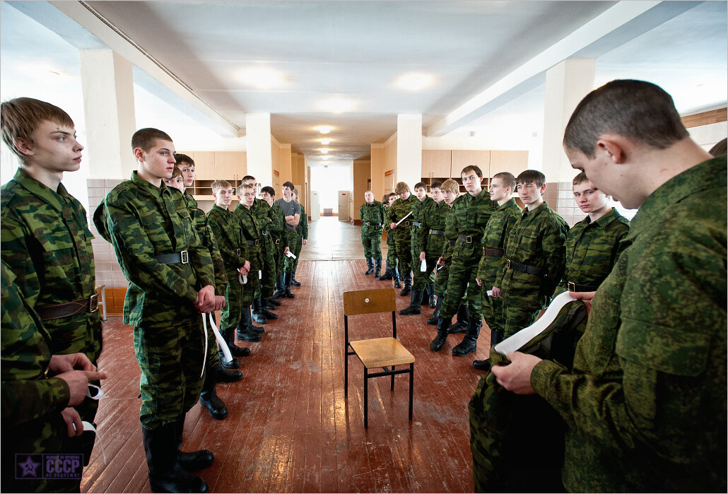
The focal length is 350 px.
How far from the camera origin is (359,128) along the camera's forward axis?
1056 centimetres

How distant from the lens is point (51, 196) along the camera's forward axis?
1.36m

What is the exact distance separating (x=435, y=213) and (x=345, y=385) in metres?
2.71

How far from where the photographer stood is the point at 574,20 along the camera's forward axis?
397 centimetres

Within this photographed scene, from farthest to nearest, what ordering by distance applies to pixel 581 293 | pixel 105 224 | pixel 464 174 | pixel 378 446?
pixel 464 174 > pixel 378 446 > pixel 105 224 > pixel 581 293

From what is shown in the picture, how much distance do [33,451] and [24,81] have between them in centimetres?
752

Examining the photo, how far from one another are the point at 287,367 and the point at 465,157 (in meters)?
9.66

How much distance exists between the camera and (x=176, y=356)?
1.67m

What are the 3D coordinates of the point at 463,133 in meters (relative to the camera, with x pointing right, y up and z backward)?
(3.11, 3.54, -10.95)

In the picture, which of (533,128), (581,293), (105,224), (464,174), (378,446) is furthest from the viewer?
(533,128)

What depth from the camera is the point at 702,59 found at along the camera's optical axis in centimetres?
509

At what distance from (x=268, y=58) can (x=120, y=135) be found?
91.0 inches

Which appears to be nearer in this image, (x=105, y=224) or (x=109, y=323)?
(x=105, y=224)

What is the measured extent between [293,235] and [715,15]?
18.5 feet

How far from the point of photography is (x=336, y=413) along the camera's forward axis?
2.34 meters

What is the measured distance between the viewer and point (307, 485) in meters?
1.73

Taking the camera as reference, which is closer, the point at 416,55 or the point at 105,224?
the point at 105,224

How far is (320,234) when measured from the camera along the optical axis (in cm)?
1343

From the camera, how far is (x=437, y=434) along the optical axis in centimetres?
212

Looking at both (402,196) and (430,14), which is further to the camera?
(402,196)

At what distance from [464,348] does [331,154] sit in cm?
1475

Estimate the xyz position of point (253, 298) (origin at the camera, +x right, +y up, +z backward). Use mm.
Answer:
(-1172, -547, -3711)

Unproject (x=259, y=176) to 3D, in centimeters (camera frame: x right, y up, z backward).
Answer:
(-263, 178, -884)
